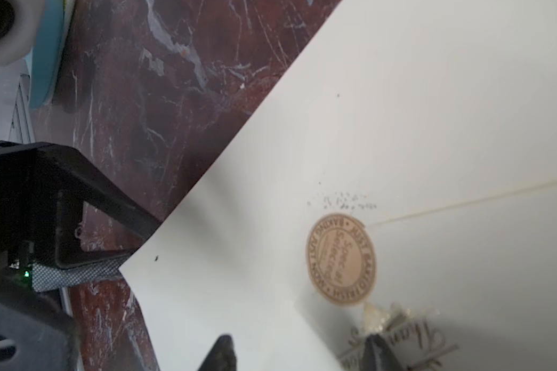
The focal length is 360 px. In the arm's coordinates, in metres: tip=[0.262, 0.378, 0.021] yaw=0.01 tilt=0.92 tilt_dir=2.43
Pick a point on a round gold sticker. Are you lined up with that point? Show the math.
Round gold sticker: at (339, 248)
Spot straight below the gripper: (334, 333)
Error right in the image ≈ 0.002 m
Error up in the image ≈ 0.023 m
Image right, in the arm's axes = (cos(yaw), sin(yaw)) = (cos(0.01), sin(0.01)) = (1.000, 0.010)
Image up, in the arm's axes = (-sin(yaw), cos(yaw)) = (-0.010, 1.000)
Move = error right × image right + error up × image up = 0.002 × (1.000, 0.010) + 0.023 × (-0.010, 1.000) = (0.002, 0.023) m
New position = tip + move = (0.262, 0.378) + (0.002, 0.023) = (0.264, 0.401) m
Length of the move = √(0.002² + 0.023²) = 0.023 m
Lined up (within 0.02 m)? 0.023 ≥ 0.02, so no
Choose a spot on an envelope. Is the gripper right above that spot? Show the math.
Envelope: at (524, 161)
Spot straight below the gripper: (334, 333)
Error right in the image ≈ 0.050 m
Error up in the image ≈ 0.045 m
Image right, in the arm's axes = (cos(yaw), sin(yaw)) = (cos(0.01), sin(0.01)) = (1.000, 0.010)
Image up, in the arm's axes = (-sin(yaw), cos(yaw)) = (-0.010, 1.000)
Move = error right × image right + error up × image up = 0.050 × (1.000, 0.010) + 0.045 × (-0.010, 1.000) = (0.050, 0.045) m
New position = tip + move = (0.262, 0.378) + (0.050, 0.045) = (0.312, 0.423) m
Length of the move = √(0.050² + 0.045²) = 0.067 m
Lined up (within 0.02 m)? 0.067 ≥ 0.02, so no
